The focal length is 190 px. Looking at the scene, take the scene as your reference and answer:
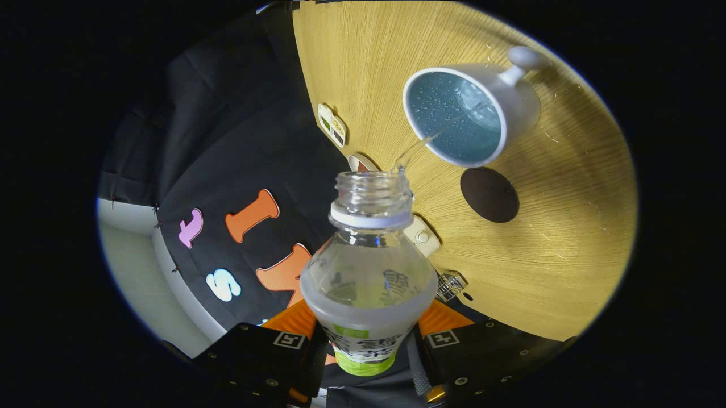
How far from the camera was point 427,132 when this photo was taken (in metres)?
0.145

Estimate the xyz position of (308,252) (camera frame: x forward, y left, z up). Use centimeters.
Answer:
(71.6, 22.2, -22.6)

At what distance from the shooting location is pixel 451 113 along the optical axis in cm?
14.8

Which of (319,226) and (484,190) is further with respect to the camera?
(319,226)

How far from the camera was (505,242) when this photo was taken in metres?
0.252

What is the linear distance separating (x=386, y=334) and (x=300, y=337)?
4.4 cm

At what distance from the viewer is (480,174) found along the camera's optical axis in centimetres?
23.3

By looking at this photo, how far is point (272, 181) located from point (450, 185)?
740 mm

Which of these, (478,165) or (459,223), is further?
(459,223)

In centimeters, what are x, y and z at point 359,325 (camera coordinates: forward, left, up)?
(6.2, 0.2, -5.8)

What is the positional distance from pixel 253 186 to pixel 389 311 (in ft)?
2.928

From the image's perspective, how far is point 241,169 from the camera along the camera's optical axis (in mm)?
785

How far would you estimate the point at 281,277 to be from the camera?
0.691 metres

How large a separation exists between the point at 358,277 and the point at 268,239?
782mm

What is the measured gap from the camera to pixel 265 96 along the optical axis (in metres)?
0.759

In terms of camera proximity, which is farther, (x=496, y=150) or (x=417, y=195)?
(x=417, y=195)

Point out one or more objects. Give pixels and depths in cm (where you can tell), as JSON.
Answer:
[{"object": "pale floor", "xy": [135, 266]}, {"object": "clear plastic bottle", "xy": [368, 272]}, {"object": "white cup", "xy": [513, 92]}, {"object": "black cloth wall", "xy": [226, 141], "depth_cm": 80.9}, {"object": "wooden table", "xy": [568, 227]}, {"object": "thin clear stream", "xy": [406, 156]}]

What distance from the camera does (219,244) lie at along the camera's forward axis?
0.712 m
